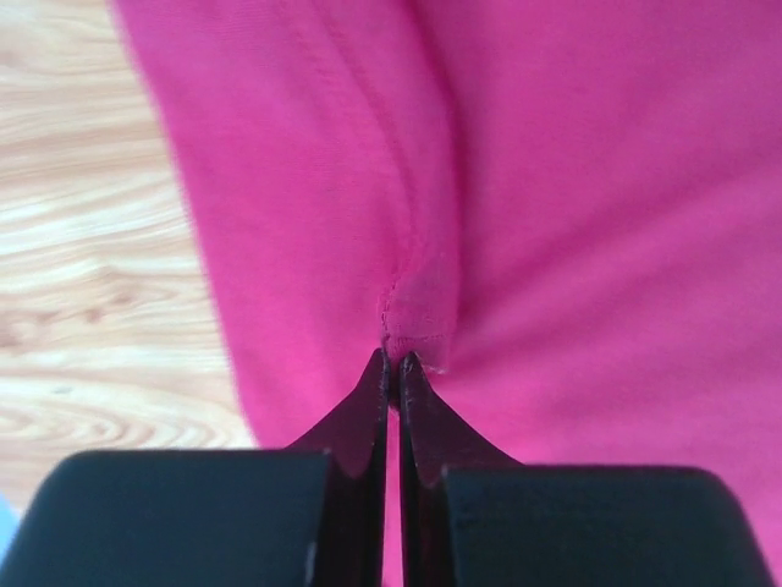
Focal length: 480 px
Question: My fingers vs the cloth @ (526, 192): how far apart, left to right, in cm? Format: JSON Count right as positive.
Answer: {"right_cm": 3.5}

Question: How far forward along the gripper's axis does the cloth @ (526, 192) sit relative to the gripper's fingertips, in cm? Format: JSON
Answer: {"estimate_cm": 2.3}

